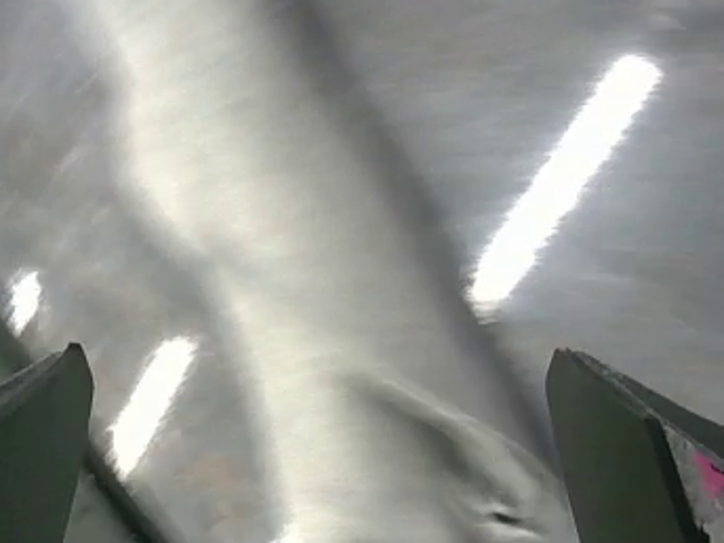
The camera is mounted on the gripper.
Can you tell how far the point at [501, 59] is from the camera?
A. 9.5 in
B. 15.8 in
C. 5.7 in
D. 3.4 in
A

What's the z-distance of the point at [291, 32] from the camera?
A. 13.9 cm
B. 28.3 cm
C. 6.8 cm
B

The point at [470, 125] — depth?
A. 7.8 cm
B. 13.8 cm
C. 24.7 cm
C

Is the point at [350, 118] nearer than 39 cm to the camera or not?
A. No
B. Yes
B

